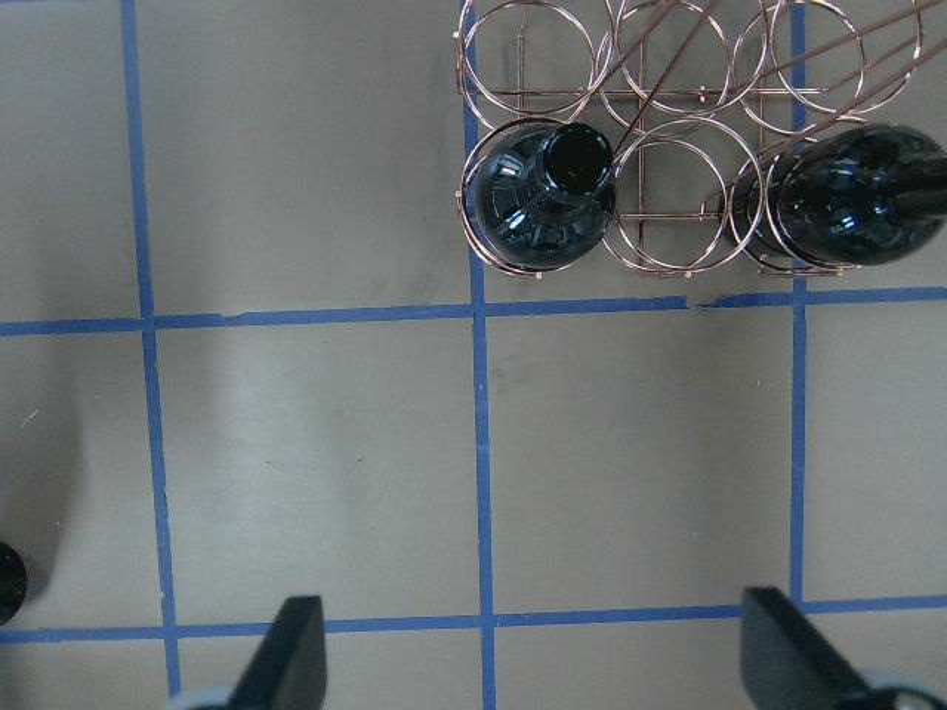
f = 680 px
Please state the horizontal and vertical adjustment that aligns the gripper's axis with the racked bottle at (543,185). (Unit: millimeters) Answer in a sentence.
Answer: Pointing the fingers straight at the racked bottle at (543,185) calls for a shift of 12 millimetres right and 112 millimetres up.
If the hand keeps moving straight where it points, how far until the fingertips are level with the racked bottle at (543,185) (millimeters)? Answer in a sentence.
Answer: The racked bottle at (543,185) lies ahead of the gripper tips, along the gripper axis, by 101 millimetres.
